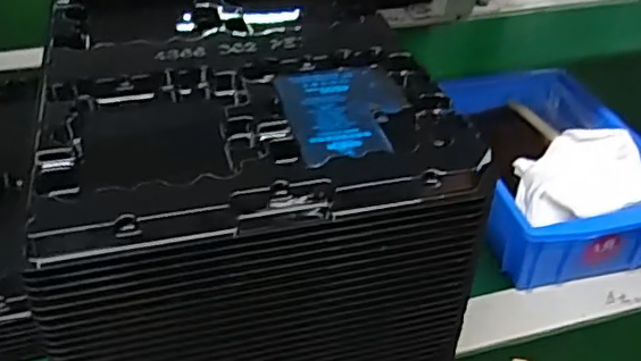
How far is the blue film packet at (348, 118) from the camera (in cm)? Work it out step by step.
Edges: (282, 105), (409, 105)
Real size: about 6.8 cm
Size in pixels = 409 - 282 = 127 px
Focal length: about 650 px
Depth = focal length * real size / size in pixels = 650 * 6.8 / 127 = 34.8 cm
